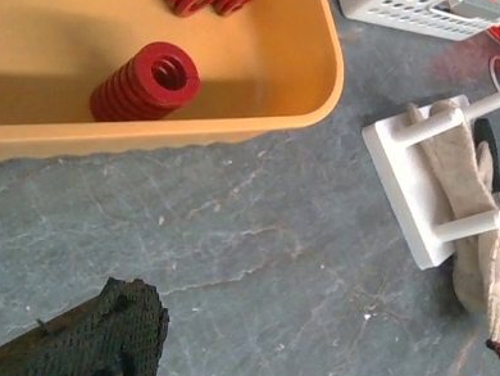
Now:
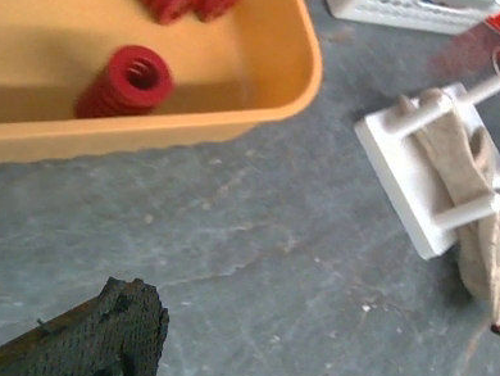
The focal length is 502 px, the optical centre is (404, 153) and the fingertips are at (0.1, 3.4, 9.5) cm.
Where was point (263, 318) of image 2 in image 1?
[269, 326]
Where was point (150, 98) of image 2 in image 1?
[177, 98]
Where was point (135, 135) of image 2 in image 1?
[157, 137]
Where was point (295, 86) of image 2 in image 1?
[316, 93]
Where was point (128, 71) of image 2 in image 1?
[155, 69]
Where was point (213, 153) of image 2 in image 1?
[225, 153]
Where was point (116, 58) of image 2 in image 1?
[142, 54]
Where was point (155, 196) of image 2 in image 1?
[168, 197]
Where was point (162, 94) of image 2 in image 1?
[189, 95]
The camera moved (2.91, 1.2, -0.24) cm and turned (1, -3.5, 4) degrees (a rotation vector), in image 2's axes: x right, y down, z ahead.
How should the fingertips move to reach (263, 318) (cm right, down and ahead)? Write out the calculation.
In image 1: (269, 326)
Lens distortion: small
With the camera's turn undone = (269, 326) rotated by (-1, 3.5, -4) degrees = (313, 341)
Parallax in x = 313 - 263 = 50 px
Pixels from centre = 313 - 404 = -91 px
Depth = (focal length * move right - pixels from centre * move ahead) / parallax = (502 * 2.91 - (-91) * (-0.24)) / 50 = (1460.82 - 21.84) / 50 = 1438.98 / 50 = 28.8 cm
Right of the camera = (x - centre x) * depth / focal length = (263 - 404) * 28.8 / 502 = -8.1 cm
Down from the camera = (y - centre y) * depth / focal length = (318 - 153) * 28.8 / 502 = 9.5 cm
From the fingertips = (right, down, depth) - fingertips = (-8.1, 9.5, 28.8) - (0.1, 3.4, 9.5) = (-8.2, 6.1, 19.3) cm
Between the fingers? no
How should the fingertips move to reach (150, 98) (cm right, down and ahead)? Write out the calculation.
In image 1: (177, 98)
Lens distortion: small
With the camera's turn undone = (177, 98) rotated by (-1, 3.5, -4) degrees = (210, 123)
Parallax in x = 210 - 150 = 60 px
Pixels from centre = 210 - 404 = -194 px
Depth = (focal length * move right - pixels from centre * move ahead) / parallax = (502 * 2.91 - (-194) * (-0.24)) / 60 = (1460.82 - 46.56) / 60 = 1414.26 / 60 = 23.6 cm
Right of the camera = (x - centre x) * depth / focal length = (150 - 404) * 23.6 / 502 = -11.9 cm
Down from the camera = (y - centre y) * depth / focal length = (98 - 153) * 23.6 / 502 = -2.6 cm
From the fingertips = (right, down, depth) - fingertips = (-11.9, -2.6, 23.6) - (0.1, 3.4, 9.5) = (-12.0, -6.0, 14.1) cm
Between the fingers? no
